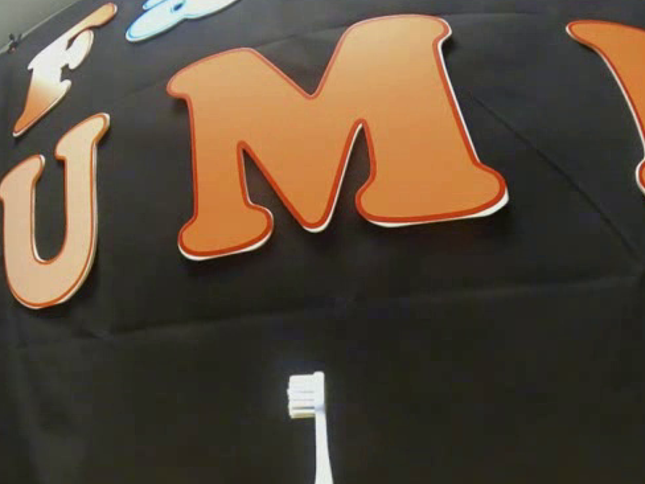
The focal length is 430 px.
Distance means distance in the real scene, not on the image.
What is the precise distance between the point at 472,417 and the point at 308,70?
519 mm

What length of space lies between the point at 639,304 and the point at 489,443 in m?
0.25

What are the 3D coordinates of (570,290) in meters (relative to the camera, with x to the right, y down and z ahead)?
(0.263, 0.043, 0.396)

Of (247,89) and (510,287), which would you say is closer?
(510,287)

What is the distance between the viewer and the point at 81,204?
0.62m

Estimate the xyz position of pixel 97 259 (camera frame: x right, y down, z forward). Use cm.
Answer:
(-34.2, 1.5, 58.9)

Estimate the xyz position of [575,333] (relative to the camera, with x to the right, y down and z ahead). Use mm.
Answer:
(272, 94, 387)

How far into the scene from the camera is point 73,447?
1.830ft

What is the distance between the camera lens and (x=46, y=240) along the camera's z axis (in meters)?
0.64

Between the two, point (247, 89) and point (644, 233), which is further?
point (247, 89)

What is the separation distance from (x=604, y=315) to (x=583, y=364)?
0.07m

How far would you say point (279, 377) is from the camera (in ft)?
1.56

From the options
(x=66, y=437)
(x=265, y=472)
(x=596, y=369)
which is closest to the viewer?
(x=596, y=369)

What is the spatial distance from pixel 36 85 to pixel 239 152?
0.69 m

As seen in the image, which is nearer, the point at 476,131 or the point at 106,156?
the point at 476,131

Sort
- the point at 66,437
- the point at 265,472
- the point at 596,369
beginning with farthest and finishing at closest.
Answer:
the point at 66,437 > the point at 265,472 > the point at 596,369

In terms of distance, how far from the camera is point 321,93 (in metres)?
0.51

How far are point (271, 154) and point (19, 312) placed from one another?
1.905 feet

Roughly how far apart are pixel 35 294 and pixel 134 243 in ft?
0.88

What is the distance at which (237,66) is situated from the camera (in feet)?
1.85

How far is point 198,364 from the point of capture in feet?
1.66

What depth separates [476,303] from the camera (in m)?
0.42

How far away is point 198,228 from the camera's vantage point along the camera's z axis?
53.7cm
